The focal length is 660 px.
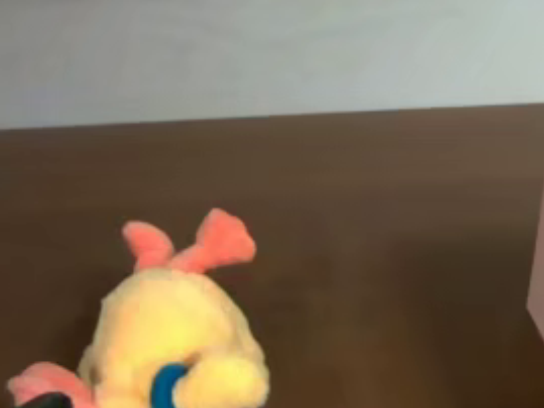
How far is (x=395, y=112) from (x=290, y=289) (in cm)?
27.8

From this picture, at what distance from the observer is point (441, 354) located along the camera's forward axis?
339 mm

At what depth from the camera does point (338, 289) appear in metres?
0.397

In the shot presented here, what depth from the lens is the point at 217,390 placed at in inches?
10.62

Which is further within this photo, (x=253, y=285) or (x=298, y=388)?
(x=253, y=285)

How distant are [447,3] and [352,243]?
27.4 centimetres

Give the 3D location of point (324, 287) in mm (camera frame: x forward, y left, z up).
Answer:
(398, -33, -50)

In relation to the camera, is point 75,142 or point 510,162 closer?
point 510,162

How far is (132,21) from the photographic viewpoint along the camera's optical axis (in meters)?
0.596

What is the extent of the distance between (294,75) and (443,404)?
1.246ft

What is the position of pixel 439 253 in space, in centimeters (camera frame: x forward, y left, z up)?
(41.6, -10.9, -3.2)

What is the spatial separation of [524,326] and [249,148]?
0.299 m

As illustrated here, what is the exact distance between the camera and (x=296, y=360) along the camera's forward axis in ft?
1.142

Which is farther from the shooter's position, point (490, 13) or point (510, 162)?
point (490, 13)

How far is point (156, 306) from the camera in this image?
11.62 inches

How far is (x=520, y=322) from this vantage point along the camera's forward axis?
1.156 ft

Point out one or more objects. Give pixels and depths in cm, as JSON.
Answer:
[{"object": "yellow plush duck", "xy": [164, 372], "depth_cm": 27.9}]

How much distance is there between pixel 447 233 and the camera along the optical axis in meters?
0.436
